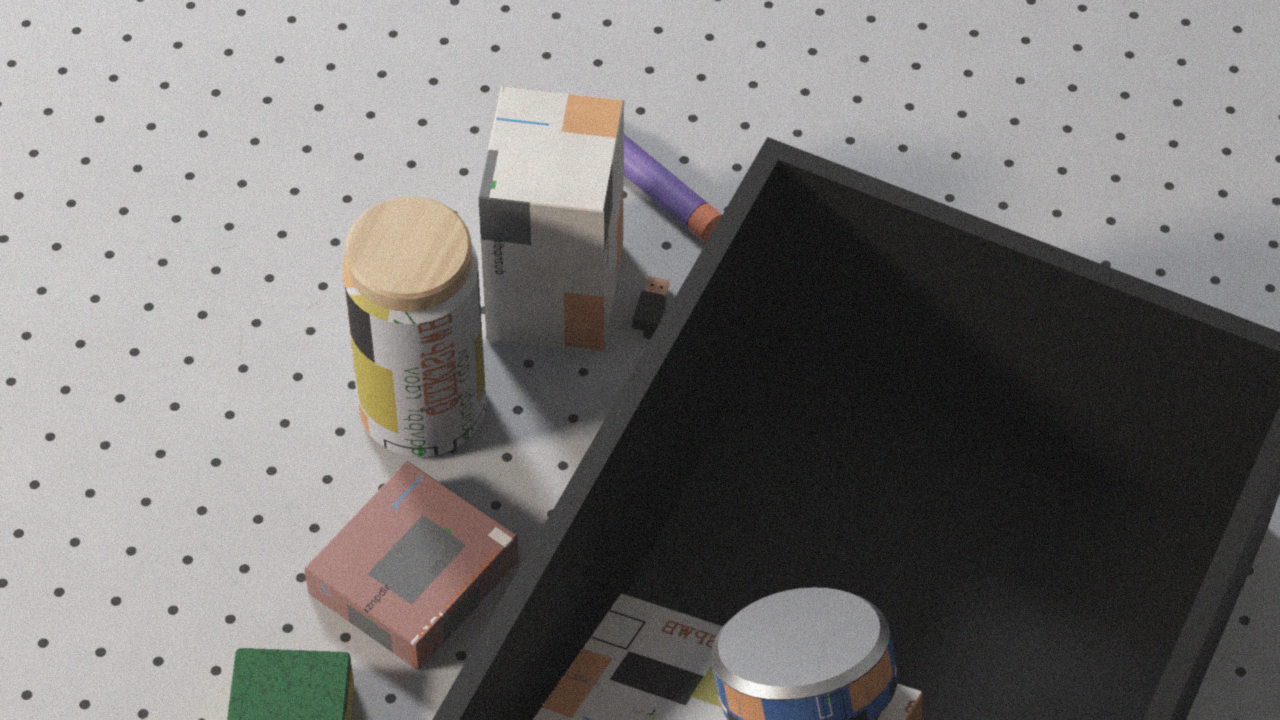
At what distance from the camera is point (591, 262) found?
5.490 feet

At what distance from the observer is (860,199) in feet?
5.255

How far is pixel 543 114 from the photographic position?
1669 millimetres

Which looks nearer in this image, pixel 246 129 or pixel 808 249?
pixel 808 249

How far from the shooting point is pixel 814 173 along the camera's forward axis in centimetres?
160.2

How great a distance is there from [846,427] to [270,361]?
31.7 centimetres

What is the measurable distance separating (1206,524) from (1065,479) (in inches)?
3.07

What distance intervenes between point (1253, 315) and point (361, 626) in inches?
20.69

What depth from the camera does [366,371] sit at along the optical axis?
165.0 cm

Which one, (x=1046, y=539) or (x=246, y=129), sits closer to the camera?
(x=1046, y=539)

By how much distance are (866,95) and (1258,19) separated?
242 millimetres

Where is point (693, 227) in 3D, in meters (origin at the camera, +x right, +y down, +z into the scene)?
(0.030, -0.074, 1.778)

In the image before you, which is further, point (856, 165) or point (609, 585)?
point (856, 165)

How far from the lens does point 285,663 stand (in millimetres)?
1602

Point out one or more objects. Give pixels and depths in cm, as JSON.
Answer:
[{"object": "box", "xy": [412, 565], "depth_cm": 163.8}, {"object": "USB stick", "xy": [651, 305], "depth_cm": 175.0}]

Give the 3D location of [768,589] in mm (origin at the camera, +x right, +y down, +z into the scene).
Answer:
(67, 120, 1660)

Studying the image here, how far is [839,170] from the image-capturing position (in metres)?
1.603

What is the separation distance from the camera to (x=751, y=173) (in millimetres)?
1602
